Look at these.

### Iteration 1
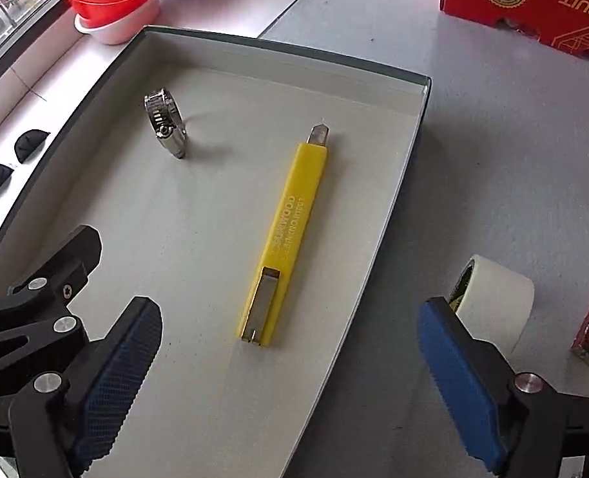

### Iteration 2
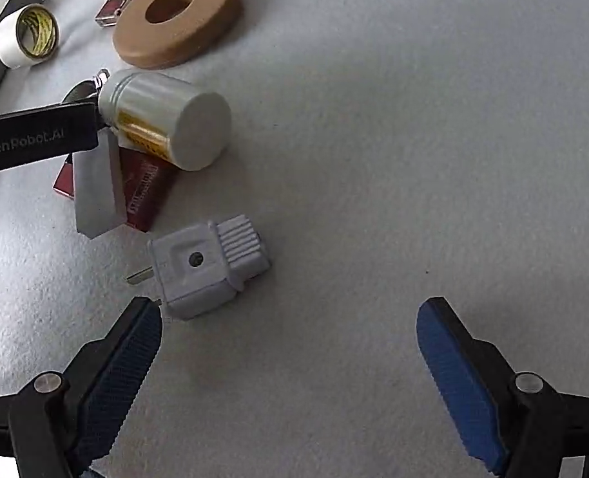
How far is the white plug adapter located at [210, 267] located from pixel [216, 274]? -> 0.4 centimetres
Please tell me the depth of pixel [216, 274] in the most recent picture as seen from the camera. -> 13.8 centimetres
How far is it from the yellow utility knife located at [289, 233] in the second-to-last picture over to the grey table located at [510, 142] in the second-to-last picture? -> 15.0 centimetres
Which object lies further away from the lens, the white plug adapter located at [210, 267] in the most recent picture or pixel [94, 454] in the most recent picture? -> the white plug adapter located at [210, 267] in the most recent picture
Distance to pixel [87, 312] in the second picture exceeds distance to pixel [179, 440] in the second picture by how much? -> 2.8 centimetres
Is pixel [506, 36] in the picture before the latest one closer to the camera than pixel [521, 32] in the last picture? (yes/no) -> no
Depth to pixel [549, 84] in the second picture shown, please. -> 14.7 centimetres
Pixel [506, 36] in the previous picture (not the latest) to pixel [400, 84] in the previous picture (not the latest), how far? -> 13.5 centimetres
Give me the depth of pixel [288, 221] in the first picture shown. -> 20.2 centimetres
